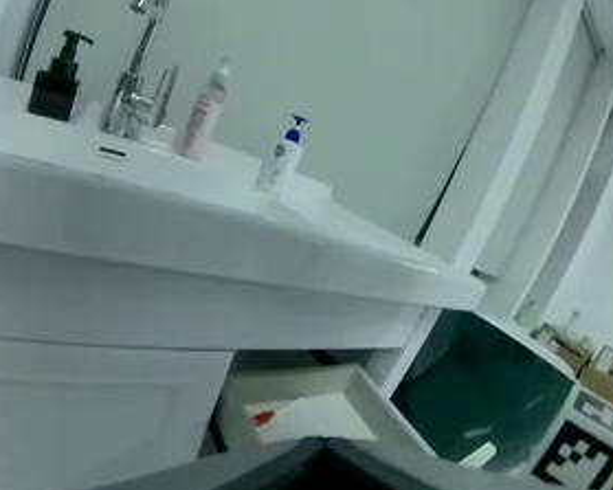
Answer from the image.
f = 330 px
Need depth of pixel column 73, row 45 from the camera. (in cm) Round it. 44
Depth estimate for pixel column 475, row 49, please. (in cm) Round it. 123
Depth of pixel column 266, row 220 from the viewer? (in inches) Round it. 10
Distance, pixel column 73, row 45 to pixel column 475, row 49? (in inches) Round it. 57
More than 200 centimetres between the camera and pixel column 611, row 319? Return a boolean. True
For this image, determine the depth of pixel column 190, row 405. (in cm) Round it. 33
